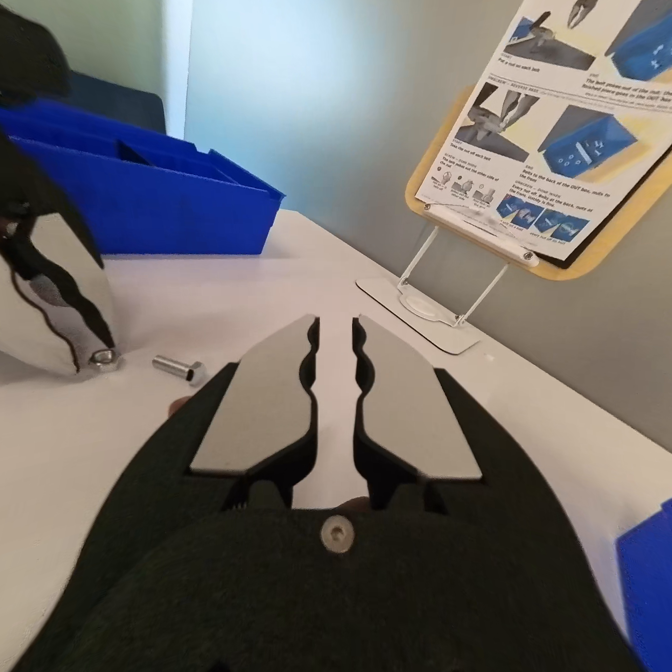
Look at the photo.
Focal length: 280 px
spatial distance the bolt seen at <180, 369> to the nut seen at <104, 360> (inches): 2
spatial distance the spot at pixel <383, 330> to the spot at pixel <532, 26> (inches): 24
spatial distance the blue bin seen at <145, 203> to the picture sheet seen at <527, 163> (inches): 21
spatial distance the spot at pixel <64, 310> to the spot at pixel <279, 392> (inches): 10
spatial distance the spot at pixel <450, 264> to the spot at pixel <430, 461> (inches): 23
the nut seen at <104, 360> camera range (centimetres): 20
